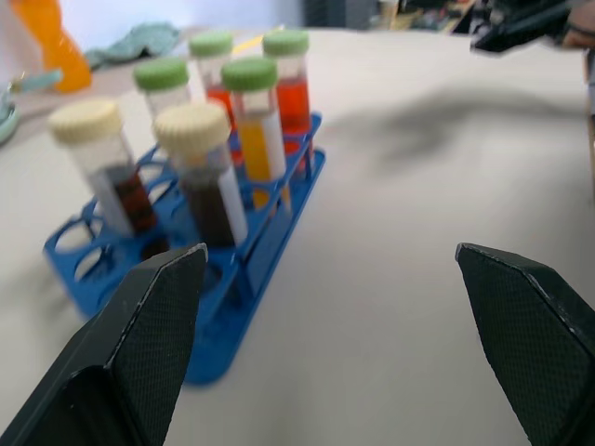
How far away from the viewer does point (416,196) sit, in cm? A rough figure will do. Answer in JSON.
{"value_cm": 30}
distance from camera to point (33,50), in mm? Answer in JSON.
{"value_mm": 639}
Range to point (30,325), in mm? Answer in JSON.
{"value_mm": 236}
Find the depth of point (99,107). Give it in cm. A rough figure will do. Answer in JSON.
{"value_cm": 20}
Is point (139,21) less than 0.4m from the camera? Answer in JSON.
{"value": false}
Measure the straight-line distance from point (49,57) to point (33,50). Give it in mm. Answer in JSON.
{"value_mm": 88}
